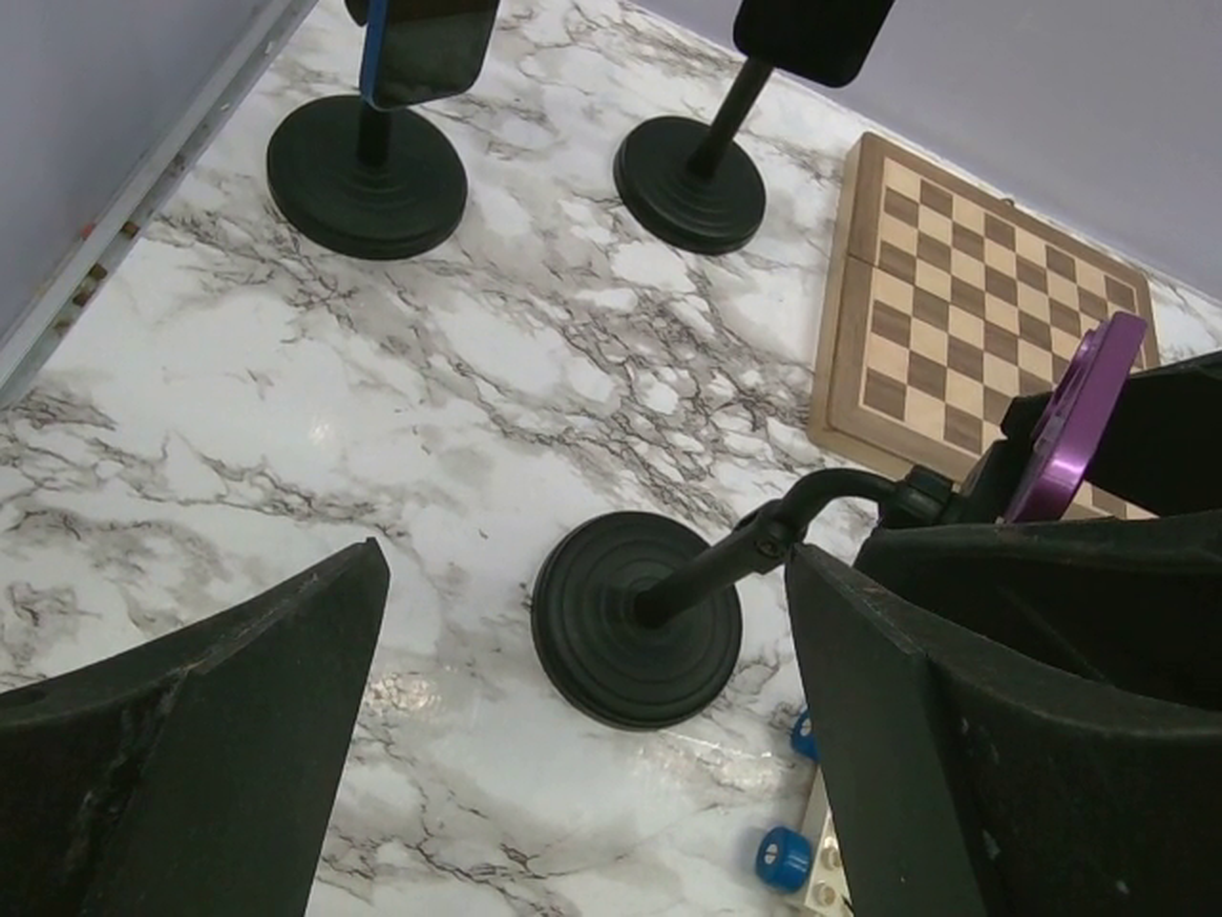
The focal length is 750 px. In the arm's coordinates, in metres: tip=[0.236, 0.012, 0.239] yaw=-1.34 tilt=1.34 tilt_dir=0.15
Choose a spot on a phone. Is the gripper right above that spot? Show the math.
Phone: at (426, 46)
Going straight down, the gripper lands at: (439, 712)
Error right in the image ≈ -0.049 m
Error up in the image ≈ 0.246 m
Image right, in the arm's axes = (cos(yaw), sin(yaw)) = (cos(-1.34), sin(-1.34)) = (0.229, -0.973)
Image up, in the arm's axes = (-sin(yaw), cos(yaw)) = (0.973, 0.229)
Move = error right × image right + error up × image up = -0.049 × (0.229, -0.973) + 0.246 × (0.973, 0.229) = (0.228, 0.104) m
New position = tip + move = (0.236, 0.012) + (0.228, 0.104) = (0.464, 0.116) m
Distance to move = √(0.228² + 0.104²) = 0.251 m
Lined up (within 0.02 m)? 0.251 ≥ 0.02, so no
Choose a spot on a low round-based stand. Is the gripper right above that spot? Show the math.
Low round-based stand: at (371, 182)
Going straight down, the gripper lands at: (439, 712)
Error right in the image ≈ -0.071 m
Error up in the image ≈ 0.284 m
Image right, in the arm's axes = (cos(yaw), sin(yaw)) = (cos(-1.34), sin(-1.34)) = (0.229, -0.973)
Image up, in the arm's axes = (-sin(yaw), cos(yaw)) = (0.973, 0.229)
Move = error right × image right + error up × image up = -0.071 × (0.229, -0.973) + 0.284 × (0.973, 0.229) = (0.260, 0.134) m
New position = tip + move = (0.236, 0.012) + (0.260, 0.134) = (0.496, 0.146) m
Distance to move = √(0.260² + 0.134²) = 0.292 m
Lined up (within 0.02 m)? 0.292 ≥ 0.02, so no
